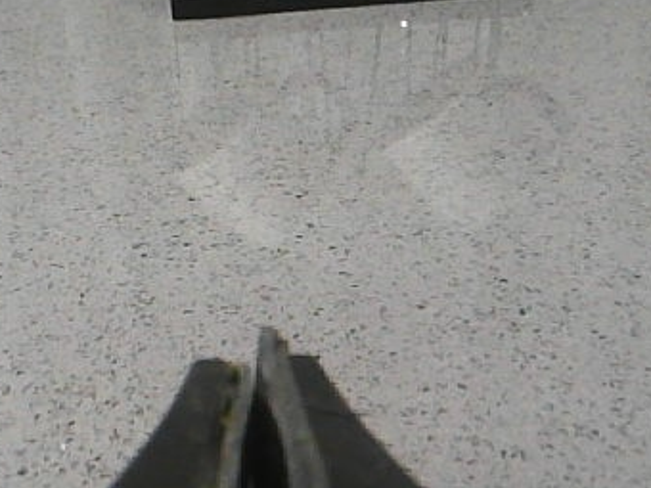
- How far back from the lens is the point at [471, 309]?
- Maybe 0.324 m.
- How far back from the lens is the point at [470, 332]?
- Maybe 0.314 m.
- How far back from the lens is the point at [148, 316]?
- Maybe 0.320 m.
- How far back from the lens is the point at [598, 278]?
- Maybe 0.340 m.
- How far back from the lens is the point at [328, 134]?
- Maybe 0.434 m.
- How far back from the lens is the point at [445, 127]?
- Maybe 0.440 m.
